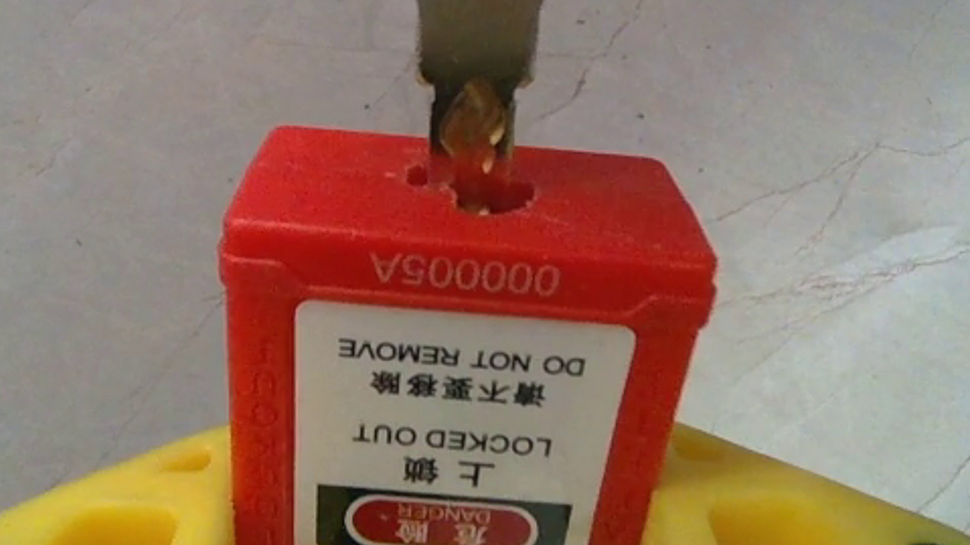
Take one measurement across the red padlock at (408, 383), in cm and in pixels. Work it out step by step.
Real size ~ 3.5 cm
Endpoints: (231, 368), (673, 407)
Apparent size = sqrt((673 - 231)**2 + (407 - 368)**2) = 444 px
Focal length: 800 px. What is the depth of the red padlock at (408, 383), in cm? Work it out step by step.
Distance from the camera = focal length * real size / apparent size = 800 * 3.5 / 444 = 6.3 cm
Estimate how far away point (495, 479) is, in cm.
6.6
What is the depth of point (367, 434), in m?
0.065
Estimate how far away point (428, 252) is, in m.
0.058
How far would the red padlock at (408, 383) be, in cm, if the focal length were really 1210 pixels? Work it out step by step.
Distance from the camera = focal length * real size / apparent size = 1210 * 3.5 / 444 = 9.5 cm
